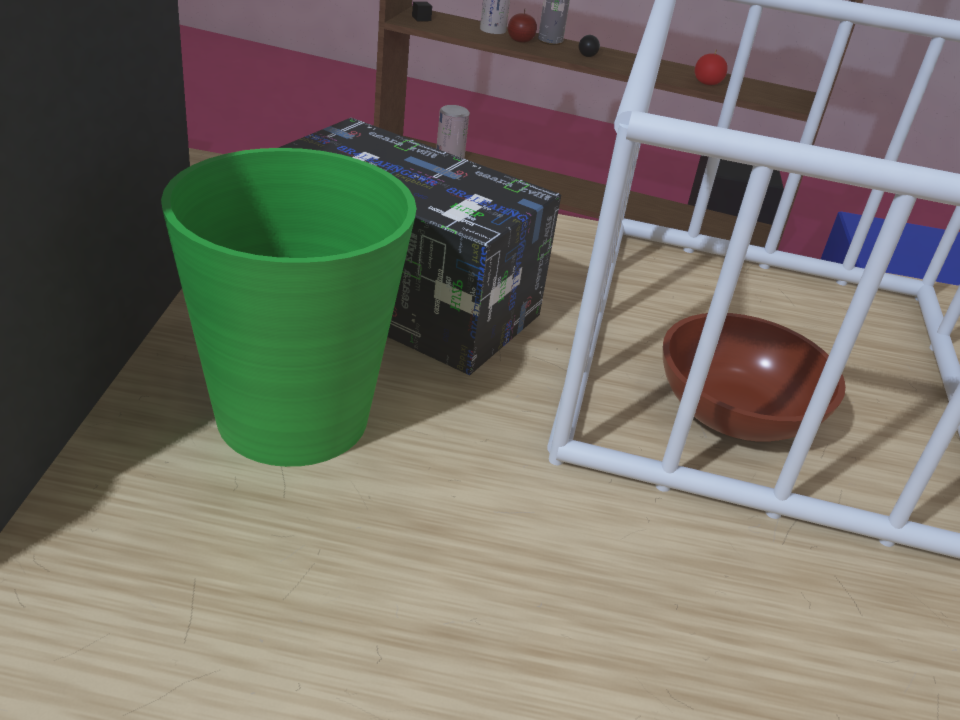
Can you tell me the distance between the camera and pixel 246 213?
37.3 centimetres

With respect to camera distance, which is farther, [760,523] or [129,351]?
[129,351]

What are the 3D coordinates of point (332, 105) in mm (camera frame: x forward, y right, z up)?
(3132, -499, 861)

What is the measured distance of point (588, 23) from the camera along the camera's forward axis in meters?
3.135

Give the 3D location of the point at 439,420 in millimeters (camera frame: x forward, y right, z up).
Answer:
(404, -18, -26)

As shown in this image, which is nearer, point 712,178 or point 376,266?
point 376,266

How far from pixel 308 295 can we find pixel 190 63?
3308 millimetres

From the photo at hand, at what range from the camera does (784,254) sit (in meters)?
0.547

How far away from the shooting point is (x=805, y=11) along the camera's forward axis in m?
0.469

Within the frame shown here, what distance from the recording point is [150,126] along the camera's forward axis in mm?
397

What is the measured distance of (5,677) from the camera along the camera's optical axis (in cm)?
28.2

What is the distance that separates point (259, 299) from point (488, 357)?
155 millimetres

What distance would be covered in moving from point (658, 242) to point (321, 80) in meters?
2.976

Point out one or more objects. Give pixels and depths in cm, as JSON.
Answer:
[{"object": "bowl", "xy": [750, 376], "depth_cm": 44.9}]

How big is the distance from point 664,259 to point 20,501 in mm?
365

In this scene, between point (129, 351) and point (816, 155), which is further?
point (129, 351)

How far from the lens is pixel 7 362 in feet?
1.029

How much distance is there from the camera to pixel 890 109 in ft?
9.778
